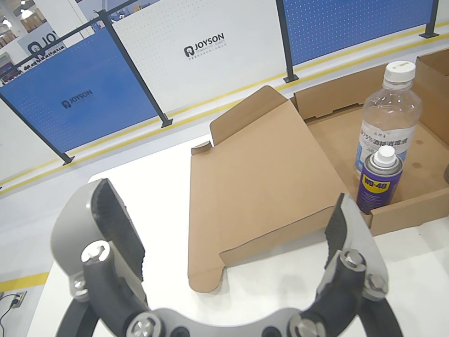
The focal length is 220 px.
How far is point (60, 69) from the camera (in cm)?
210.4
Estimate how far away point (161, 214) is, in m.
0.47
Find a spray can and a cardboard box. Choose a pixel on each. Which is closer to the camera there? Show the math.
Spray can: at (382, 168), depth ≈ 25.5 cm
Cardboard box: at (267, 185), depth ≈ 37.2 cm
Compare the depths: 25.5 < 37.2
Closer to the camera: spray can
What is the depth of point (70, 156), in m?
2.88
